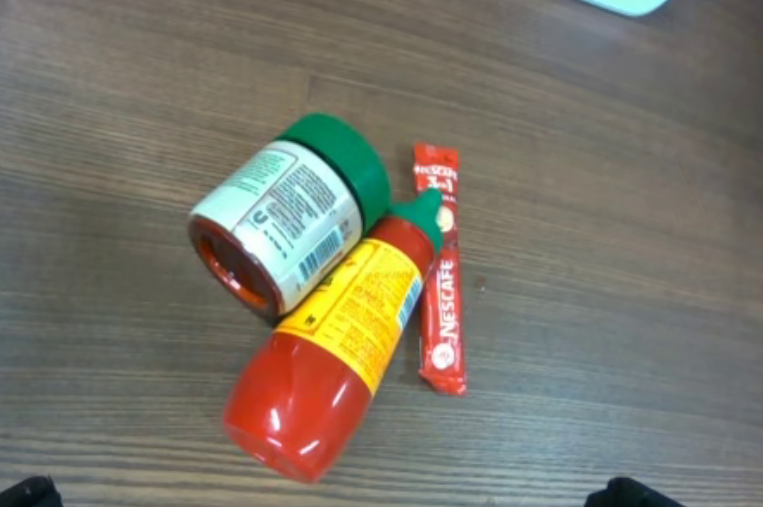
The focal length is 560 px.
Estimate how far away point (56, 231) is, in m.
0.274
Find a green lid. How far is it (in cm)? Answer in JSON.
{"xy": [320, 130], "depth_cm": 26.5}
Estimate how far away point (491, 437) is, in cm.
34.1
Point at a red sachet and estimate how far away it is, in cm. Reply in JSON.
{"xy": [442, 371], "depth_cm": 32.4}
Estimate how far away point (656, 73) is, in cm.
44.8
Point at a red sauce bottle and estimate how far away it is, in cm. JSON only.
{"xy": [308, 383], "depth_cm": 24.5}
